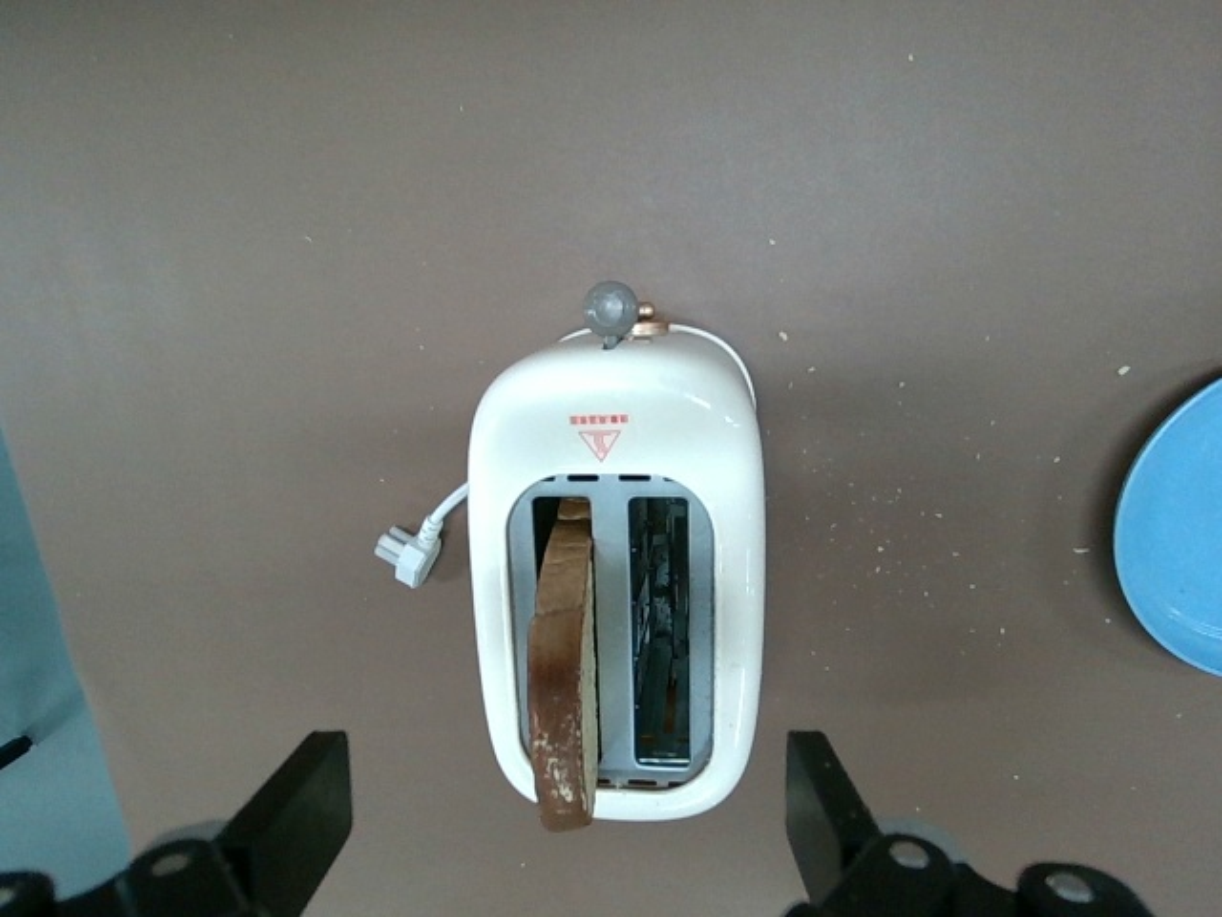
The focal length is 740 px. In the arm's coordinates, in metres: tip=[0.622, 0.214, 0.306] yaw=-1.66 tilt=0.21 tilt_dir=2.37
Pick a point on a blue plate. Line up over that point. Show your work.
Blue plate: at (1169, 514)
Spot straight below the gripper: (643, 515)
Gap right in the image ≈ 0.296 m
Gap up in the image ≈ -0.042 m
Image right, in the arm's axes = (cos(yaw), sin(yaw)) = (cos(-1.66), sin(-1.66)) = (-0.089, -0.996)
Image up, in the arm's axes = (-sin(yaw), cos(yaw)) = (0.996, -0.089)
Move = gap right * image right + gap up * image up = 0.296 * (-0.089, -0.996) + (-0.042) * (0.996, -0.089) = (-0.068, -0.291) m
Goal = tip + move = (0.622, 0.214) + (-0.068, -0.291) = (0.554, -0.077) m
Distance to move = sqrt((-0.068)^2 + (-0.291)^2) = 0.299 m
Lined up before the move (within 0.02 m)? 0.299 >= 0.02, so no
